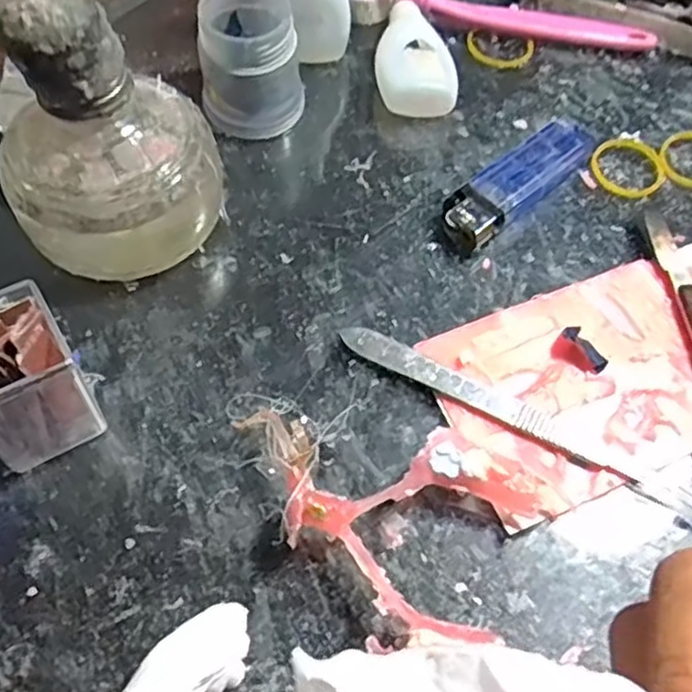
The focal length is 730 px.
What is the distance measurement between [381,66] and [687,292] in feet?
0.536

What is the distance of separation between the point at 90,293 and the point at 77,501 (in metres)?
0.080

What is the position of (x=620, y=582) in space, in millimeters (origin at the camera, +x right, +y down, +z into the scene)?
(87, 75, 229)

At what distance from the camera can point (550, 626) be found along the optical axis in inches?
8.80

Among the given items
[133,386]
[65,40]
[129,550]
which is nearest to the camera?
[65,40]

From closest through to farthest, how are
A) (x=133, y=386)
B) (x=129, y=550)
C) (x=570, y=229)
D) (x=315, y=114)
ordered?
1. (x=129, y=550)
2. (x=133, y=386)
3. (x=570, y=229)
4. (x=315, y=114)

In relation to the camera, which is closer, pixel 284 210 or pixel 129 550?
pixel 129 550

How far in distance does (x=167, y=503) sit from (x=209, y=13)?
0.187 m

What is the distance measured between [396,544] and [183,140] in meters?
0.158

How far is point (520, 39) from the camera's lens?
35.2 cm

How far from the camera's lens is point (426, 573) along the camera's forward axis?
0.232 m

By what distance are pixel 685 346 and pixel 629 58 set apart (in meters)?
0.165

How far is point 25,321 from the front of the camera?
0.214m

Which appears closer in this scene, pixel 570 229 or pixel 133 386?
pixel 133 386

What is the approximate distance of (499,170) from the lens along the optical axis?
0.973 feet

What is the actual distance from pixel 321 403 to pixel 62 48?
13.8cm

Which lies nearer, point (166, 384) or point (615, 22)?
point (166, 384)

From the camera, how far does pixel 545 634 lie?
0.223m

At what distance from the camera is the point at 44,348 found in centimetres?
21.6

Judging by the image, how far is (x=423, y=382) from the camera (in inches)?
10.21

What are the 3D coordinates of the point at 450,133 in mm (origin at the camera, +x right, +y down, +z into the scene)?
(47, -96, 325)

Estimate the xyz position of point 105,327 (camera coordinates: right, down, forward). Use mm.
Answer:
(-89, -7, 274)

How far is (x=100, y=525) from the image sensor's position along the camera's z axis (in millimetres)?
239
